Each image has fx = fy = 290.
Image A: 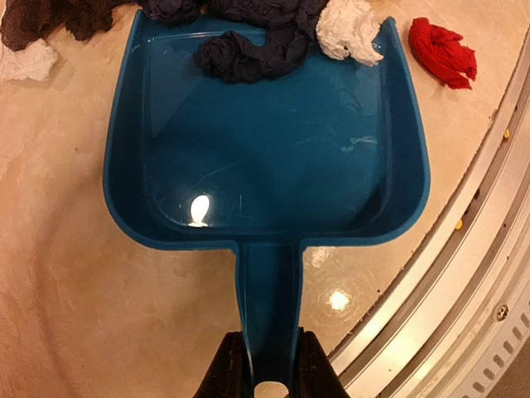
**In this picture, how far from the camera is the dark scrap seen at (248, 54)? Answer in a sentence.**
I'd say 4.3in.

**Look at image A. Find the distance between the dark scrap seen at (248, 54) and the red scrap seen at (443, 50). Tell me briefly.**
3.8in

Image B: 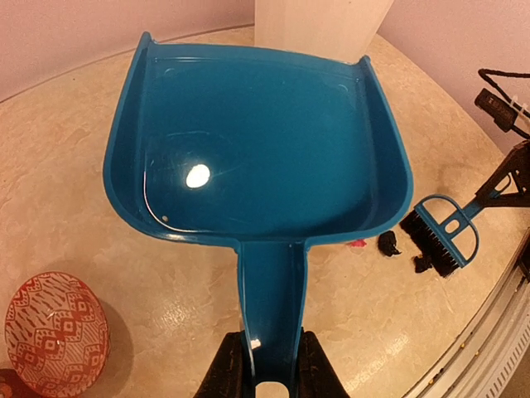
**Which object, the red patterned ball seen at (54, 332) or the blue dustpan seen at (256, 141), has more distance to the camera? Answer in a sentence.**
The red patterned ball sits farther back.

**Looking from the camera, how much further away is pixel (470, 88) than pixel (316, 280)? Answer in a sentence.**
Pixel (470, 88) sits 11.0in further back.

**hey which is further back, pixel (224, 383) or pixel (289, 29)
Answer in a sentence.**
My answer is pixel (289, 29).

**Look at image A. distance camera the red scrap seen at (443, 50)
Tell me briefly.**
Depth: 4.4in.

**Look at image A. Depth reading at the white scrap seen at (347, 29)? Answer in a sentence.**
Its depth is about 4.2in.

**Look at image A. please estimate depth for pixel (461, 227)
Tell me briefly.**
5.0in or so.

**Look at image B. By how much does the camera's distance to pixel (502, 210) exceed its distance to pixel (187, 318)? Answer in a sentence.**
The gap is 6.1in.

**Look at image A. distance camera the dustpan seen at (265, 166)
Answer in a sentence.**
The depth is 4.5in.

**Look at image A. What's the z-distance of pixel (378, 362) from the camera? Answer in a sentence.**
It's roughly 4.9in from the lens.

